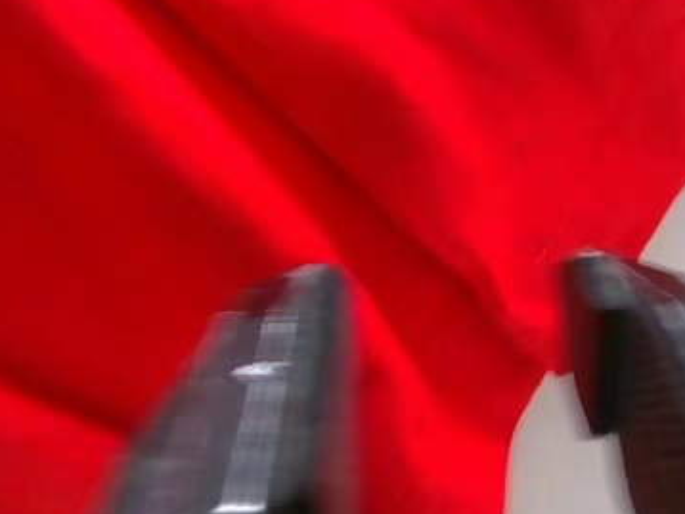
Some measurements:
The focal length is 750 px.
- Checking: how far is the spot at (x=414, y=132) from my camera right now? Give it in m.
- 0.114 m or so.
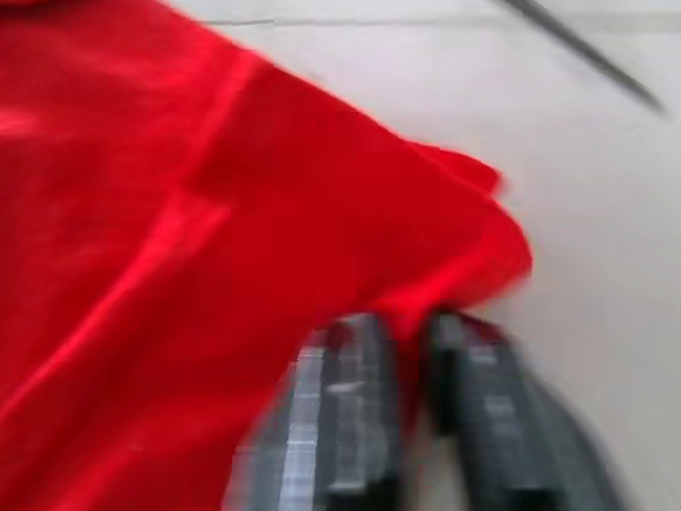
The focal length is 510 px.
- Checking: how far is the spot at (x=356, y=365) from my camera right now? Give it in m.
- 0.072 m or so.
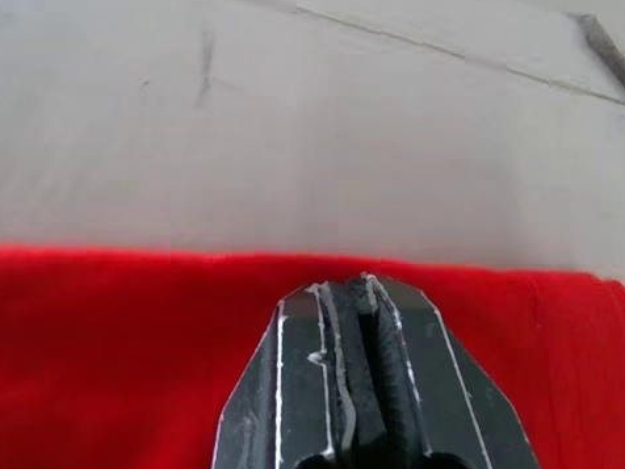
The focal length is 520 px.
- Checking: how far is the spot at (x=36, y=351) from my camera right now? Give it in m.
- 0.083 m or so.
